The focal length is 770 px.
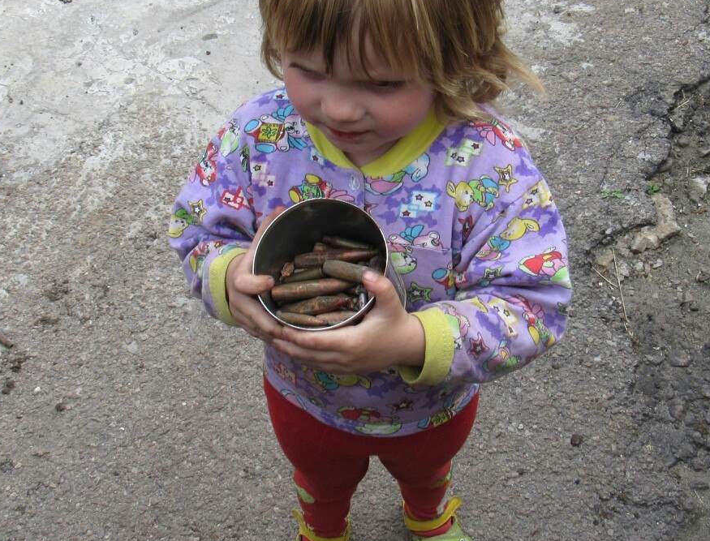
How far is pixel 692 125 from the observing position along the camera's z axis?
304 cm

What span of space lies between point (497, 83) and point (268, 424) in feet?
4.67

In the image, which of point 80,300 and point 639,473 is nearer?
point 639,473

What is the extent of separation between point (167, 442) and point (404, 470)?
0.88 meters

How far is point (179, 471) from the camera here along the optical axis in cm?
235

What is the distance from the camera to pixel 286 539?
7.36ft

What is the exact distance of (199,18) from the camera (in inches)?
140

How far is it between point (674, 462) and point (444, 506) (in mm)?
730

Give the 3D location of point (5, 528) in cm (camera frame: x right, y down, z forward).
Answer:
(-99, 73, 224)

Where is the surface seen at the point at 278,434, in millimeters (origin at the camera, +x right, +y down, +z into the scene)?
(-178, 382, 1828)

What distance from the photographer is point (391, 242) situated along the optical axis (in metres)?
1.43

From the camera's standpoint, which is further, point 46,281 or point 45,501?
point 46,281

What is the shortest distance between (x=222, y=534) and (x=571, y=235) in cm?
154

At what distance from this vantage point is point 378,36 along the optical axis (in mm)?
1186

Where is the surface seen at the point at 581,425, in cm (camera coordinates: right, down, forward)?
(70, 48, 239)

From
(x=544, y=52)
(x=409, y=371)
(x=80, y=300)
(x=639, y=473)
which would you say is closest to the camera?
(x=409, y=371)

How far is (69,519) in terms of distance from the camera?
2.25m

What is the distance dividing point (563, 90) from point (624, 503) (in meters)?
1.71

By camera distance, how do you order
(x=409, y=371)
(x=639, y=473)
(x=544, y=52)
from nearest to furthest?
(x=409, y=371)
(x=639, y=473)
(x=544, y=52)

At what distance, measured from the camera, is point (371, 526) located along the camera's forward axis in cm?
228

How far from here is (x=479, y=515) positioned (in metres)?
2.28

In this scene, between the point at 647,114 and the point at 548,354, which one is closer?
the point at 548,354

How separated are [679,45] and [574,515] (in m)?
2.10
